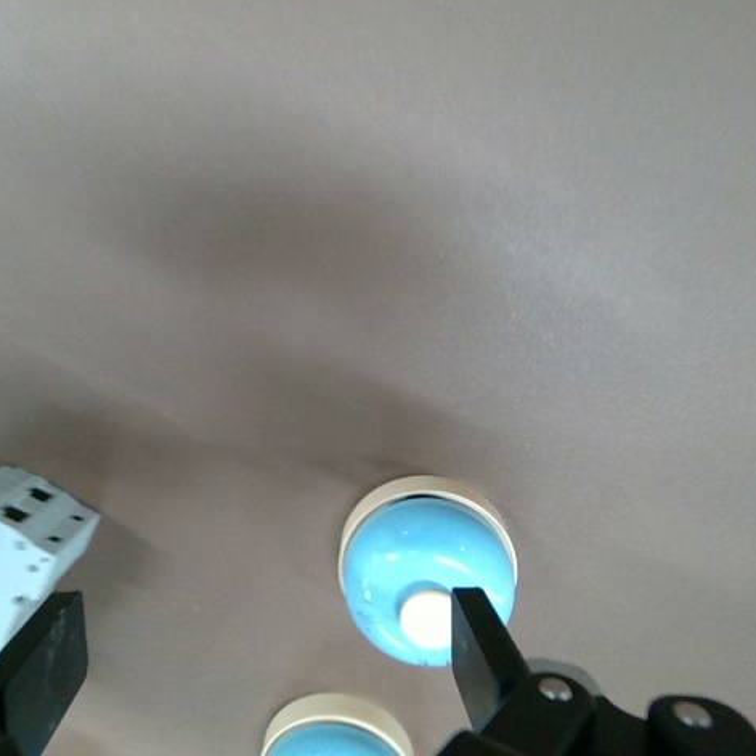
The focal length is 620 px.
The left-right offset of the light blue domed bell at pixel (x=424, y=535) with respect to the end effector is 5.0 cm to the right.
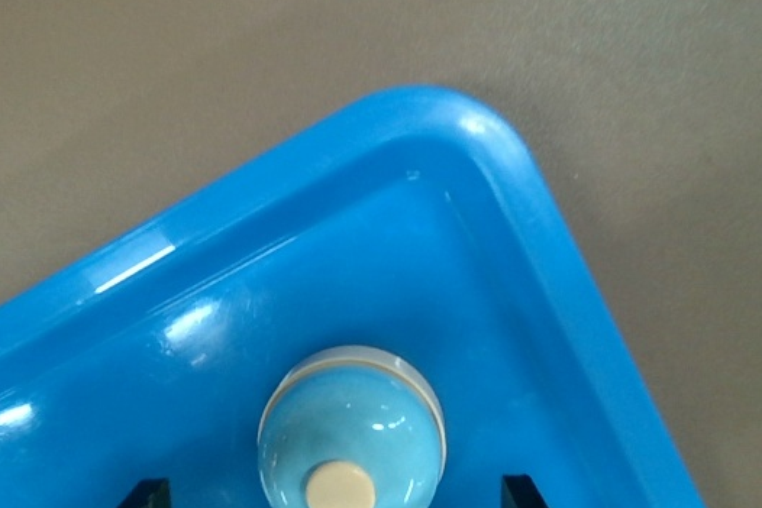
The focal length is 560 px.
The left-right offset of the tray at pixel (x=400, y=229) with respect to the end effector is 2.0 cm to the right.
